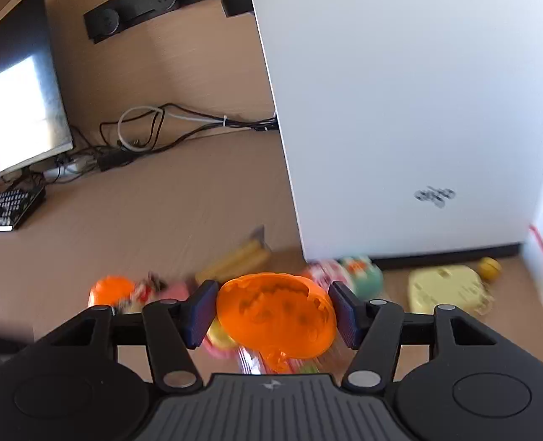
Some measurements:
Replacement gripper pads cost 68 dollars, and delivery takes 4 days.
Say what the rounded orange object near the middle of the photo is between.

The rounded orange object is between the two black fingers of the gripper.

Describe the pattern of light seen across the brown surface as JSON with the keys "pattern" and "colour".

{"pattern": "spots", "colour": "pinkish purple"}

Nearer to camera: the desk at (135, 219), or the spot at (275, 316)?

It looks like the spot at (275, 316) is nearer.

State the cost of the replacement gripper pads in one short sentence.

The replacement gripper pads cost 68 dollars.

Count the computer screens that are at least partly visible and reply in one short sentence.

There is one computer screen partly visible.

